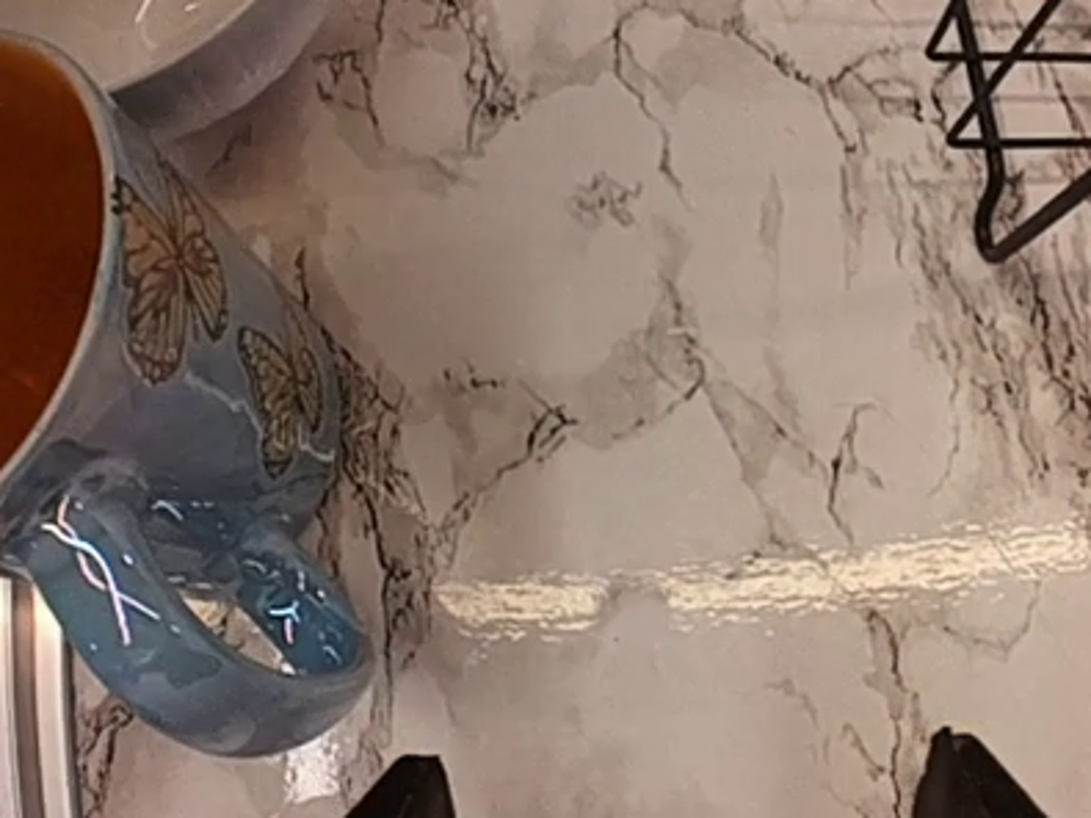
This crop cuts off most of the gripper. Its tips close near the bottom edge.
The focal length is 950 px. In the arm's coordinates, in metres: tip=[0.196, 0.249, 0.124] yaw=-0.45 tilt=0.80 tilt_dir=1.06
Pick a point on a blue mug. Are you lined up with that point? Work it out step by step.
Blue mug: at (70, 393)
Where the gripper would land if lowered straight down: (647, 714)
Offset right in the image ≈ -0.080 m
Offset up in the image ≈ 0.044 m
Image right, in the arm's axes = (cos(yaw), sin(yaw)) = (cos(-0.45), sin(-0.45)) = (0.900, -0.435)
Image up, in the arm's axes = (-sin(yaw), cos(yaw)) = (0.435, 0.900)
Move = offset right × image right + offset up × image up = -0.080 × (0.900, -0.435) + 0.044 × (0.435, 0.900) = (-0.053, 0.074) m
Goal = tip + move = (0.196, 0.249) + (-0.053, 0.074) = (0.143, 0.323) m
Length of the move = √((-0.053)² + 0.074²) = 0.091 m
Lined up (within 0.02 m)? 0.091 ≥ 0.02, so no
